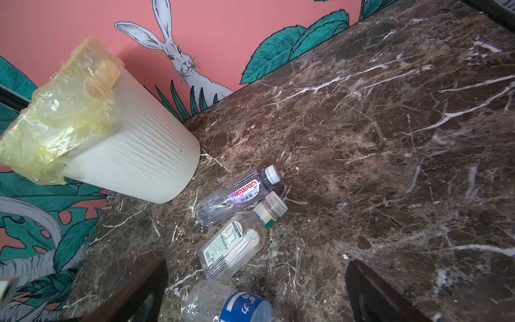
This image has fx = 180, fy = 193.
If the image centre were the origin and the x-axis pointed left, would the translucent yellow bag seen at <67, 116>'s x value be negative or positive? positive
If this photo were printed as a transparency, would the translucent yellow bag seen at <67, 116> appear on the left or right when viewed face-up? left
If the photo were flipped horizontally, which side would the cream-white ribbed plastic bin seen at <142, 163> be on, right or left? right
